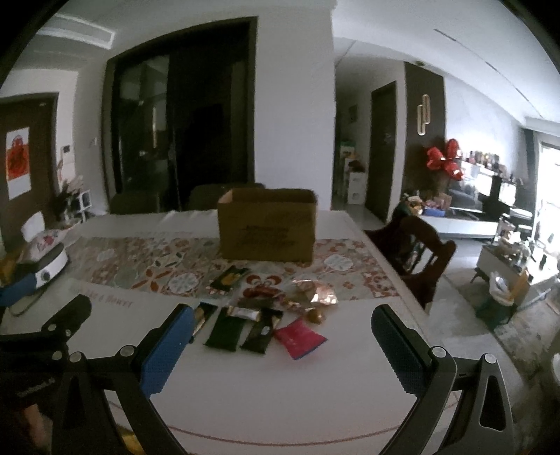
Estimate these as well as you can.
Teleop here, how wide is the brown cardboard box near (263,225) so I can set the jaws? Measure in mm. 224 mm
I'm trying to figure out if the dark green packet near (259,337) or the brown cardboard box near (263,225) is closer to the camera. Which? The dark green packet
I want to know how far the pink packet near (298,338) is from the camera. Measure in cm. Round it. 29 cm
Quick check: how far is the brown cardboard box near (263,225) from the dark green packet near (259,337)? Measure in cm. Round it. 26 cm
